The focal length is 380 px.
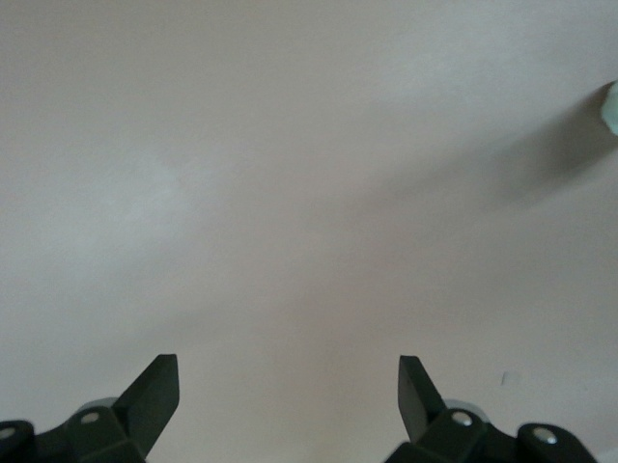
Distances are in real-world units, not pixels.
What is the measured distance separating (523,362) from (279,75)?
48.0cm

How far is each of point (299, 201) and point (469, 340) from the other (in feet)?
0.95

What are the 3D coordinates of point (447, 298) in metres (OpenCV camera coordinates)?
(0.172, 0.080, 0.475)

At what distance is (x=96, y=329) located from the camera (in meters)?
0.46

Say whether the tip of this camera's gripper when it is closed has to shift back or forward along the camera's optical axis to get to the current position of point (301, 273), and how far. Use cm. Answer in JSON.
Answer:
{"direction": "forward", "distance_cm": 29.5}

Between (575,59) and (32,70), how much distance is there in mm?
599

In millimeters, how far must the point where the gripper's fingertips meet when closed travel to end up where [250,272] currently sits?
300

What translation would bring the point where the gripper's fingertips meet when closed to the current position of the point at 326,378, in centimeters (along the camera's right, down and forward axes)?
(3.0, 12.6, 32.7)

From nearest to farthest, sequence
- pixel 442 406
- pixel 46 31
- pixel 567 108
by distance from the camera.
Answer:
pixel 442 406
pixel 46 31
pixel 567 108

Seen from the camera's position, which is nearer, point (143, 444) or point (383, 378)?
point (143, 444)

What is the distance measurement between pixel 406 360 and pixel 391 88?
35.0 cm

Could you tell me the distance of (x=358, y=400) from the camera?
501 millimetres

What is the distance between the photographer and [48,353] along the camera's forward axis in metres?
0.47

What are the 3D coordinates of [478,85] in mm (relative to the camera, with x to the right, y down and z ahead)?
(189, -171, 421)

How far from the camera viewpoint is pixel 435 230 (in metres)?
0.46

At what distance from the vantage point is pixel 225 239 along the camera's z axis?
1.465 ft

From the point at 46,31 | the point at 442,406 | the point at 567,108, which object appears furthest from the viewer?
the point at 567,108

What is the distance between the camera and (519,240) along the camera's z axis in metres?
0.46

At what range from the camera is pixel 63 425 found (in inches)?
4.09

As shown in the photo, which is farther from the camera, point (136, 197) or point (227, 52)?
point (136, 197)

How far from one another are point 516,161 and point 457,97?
10.5 cm

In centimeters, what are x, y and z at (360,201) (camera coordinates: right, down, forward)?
(5.8, -4.1, 44.4)

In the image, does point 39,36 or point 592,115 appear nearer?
point 39,36

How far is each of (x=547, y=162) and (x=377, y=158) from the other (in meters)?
0.21

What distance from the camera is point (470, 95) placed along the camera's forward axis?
423mm

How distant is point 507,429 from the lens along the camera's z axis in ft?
1.70

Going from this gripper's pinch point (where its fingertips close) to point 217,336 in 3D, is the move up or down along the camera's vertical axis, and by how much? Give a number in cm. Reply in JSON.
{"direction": "down", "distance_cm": 6.5}
